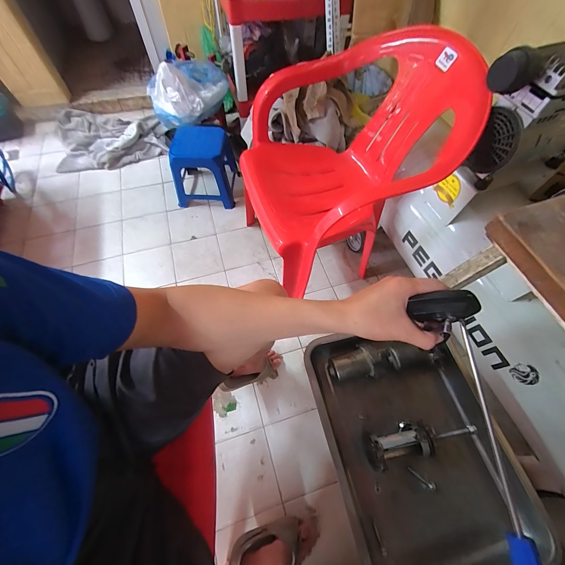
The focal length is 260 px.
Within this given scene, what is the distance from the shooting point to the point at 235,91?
4.095 ft

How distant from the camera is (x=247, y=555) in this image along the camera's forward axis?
0.593 m

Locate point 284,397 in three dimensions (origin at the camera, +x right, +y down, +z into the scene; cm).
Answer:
(0.8, 38.0, 86.9)

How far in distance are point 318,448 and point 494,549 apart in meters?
0.461

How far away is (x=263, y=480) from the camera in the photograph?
766mm

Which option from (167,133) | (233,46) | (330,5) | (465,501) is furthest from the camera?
(167,133)

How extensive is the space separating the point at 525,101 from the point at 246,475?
107.5 centimetres

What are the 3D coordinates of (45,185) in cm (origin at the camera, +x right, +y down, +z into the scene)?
(-109.8, -44.7, 121.9)

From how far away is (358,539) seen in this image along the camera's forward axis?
455mm

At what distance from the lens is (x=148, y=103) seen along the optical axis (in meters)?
1.407

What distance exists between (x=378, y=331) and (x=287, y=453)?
2.219ft

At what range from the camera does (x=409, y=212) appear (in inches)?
30.44

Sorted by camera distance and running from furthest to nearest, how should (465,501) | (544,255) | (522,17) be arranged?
(522,17)
(465,501)
(544,255)

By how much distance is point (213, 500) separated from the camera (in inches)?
17.85

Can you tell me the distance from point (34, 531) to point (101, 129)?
5.332ft

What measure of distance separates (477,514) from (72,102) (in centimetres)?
208.6

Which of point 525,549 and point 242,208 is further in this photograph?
point 242,208

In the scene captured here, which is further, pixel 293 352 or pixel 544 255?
pixel 293 352

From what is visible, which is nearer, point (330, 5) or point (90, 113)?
point (330, 5)

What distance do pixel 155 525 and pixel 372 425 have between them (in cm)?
36.6

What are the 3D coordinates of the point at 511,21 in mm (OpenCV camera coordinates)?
(617, -703, 707)

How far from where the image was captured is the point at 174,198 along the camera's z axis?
3.950 feet

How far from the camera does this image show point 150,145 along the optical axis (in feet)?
4.305
